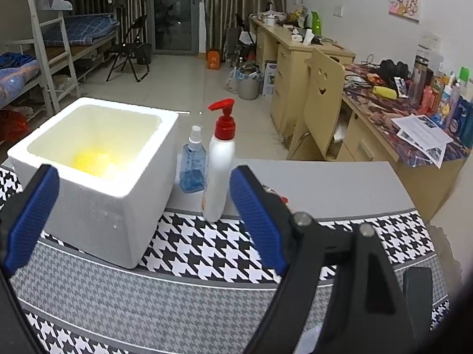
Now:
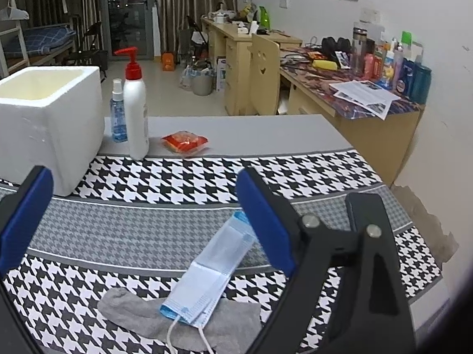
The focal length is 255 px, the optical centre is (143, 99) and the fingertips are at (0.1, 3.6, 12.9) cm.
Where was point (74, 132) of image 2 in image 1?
[148, 204]
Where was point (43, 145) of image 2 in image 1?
[113, 231]
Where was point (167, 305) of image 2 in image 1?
out of view
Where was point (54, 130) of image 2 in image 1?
[129, 218]
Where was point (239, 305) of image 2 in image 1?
out of view
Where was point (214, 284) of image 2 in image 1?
out of view
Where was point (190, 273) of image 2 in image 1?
out of view
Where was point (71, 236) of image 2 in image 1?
[140, 321]
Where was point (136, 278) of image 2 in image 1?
out of view
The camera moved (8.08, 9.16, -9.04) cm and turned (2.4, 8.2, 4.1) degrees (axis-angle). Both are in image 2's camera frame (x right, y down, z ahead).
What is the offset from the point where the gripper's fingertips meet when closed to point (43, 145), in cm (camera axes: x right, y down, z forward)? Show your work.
Same point in image 1: (113, 231)
Lens distortion: too large to triangulate
Depth by eye ≈ 32.6 cm
Right of the camera ≈ -13.8 cm
Down from the camera ≈ 6.4 cm
From the fingertips = (right, down, depth) − fingertips = (-13.8, 6.4, 32.6) − (0.1, 3.6, 12.9) = (-13.9, 2.8, 19.7) cm
Between the fingers? no
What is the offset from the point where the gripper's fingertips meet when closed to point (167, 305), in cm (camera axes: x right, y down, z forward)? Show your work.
Same point in image 1: out of view, so can't triangulate
Depth by eye ≈ 16.8 cm
Right of the camera ≈ 2.1 cm
Down from the camera ≈ 18.1 cm
From the fingertips = (right, down, depth) − fingertips = (2.1, 18.1, 16.8) − (0.1, 3.6, 12.9) = (2.0, 14.5, 3.9) cm
Between the fingers? no
